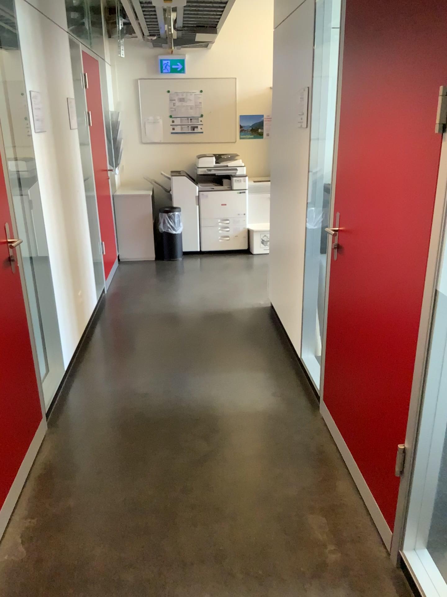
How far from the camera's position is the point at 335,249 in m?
2.42

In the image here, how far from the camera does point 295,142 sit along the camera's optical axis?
9.75ft

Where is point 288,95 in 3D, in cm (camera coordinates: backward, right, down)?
(-300, 40, -118)

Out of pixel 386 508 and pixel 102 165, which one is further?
pixel 102 165

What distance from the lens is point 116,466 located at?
2.35 m

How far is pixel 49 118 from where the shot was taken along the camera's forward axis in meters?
2.90

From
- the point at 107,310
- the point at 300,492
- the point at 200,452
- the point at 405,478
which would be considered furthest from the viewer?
the point at 107,310

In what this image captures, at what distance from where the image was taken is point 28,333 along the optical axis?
2330 mm

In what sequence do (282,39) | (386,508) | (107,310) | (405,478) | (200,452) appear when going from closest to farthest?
(405,478) < (386,508) < (200,452) < (282,39) < (107,310)

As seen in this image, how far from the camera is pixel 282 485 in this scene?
87.3 inches

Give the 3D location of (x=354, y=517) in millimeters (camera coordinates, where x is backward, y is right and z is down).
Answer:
(-2023, 534, 917)

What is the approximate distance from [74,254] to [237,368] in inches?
53.3

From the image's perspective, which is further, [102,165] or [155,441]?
[102,165]

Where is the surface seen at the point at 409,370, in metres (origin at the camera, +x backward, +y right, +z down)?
(-1.62, 0.61, 0.26)

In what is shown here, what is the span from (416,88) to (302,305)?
1.75m

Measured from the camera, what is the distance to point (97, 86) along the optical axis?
4.52 meters

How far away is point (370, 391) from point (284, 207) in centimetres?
165

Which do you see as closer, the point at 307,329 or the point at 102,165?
the point at 307,329

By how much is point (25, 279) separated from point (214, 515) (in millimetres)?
1351

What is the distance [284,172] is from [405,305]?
181 cm

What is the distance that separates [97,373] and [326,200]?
1792 mm

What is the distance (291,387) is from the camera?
304 cm

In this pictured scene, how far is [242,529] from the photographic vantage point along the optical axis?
198 centimetres
